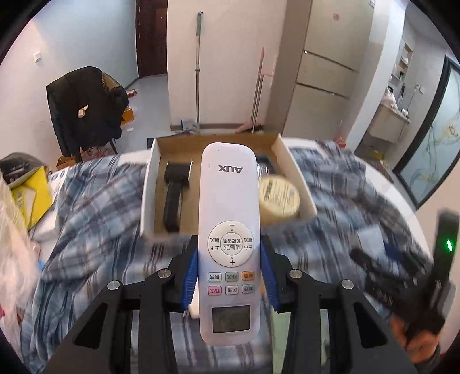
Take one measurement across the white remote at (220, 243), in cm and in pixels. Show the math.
Actual span ~ 3.8 cm
Endpoints: (198, 244), (259, 243)
Apparent span = sqrt((259 - 198)**2 + (244 - 243)**2) = 61 px
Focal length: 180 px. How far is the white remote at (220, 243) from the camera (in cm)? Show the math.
Distance = focal length * actual span / apparent span = 180 * 3.8 / 61 = 11.2 cm
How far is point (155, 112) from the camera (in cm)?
191.3
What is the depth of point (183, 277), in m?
0.075
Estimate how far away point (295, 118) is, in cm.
119.4
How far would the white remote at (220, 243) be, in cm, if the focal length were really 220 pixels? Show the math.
Distance = focal length * actual span / apparent span = 220 * 3.8 / 61 = 13.7 cm
